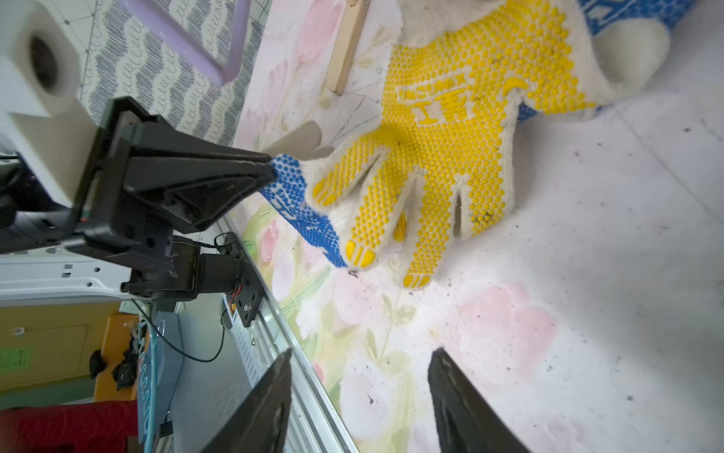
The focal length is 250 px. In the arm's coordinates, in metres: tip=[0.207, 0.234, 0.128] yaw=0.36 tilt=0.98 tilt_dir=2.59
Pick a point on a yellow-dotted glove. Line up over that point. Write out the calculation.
Yellow-dotted glove: at (431, 161)
Spot straight below the gripper: (473, 332)
Error right in the image ≈ 0.001 m
Error up in the image ≈ 0.105 m
Image right, in the arm's axes = (cos(yaw), sin(yaw)) = (cos(0.36), sin(0.36)) = (0.936, 0.352)
Image up, in the arm's axes = (-sin(yaw), cos(yaw)) = (-0.352, 0.936)
Move = error right × image right + error up × image up = 0.001 × (0.936, 0.352) + 0.105 × (-0.352, 0.936) = (-0.036, 0.099) m
Goal = tip + move = (0.207, 0.234) + (-0.036, 0.099) = (0.171, 0.333) m
Distance to move = √((-0.036)² + 0.099²) = 0.105 m
Lined up already (within 0.02 m)? 0.105 ≥ 0.02, so no
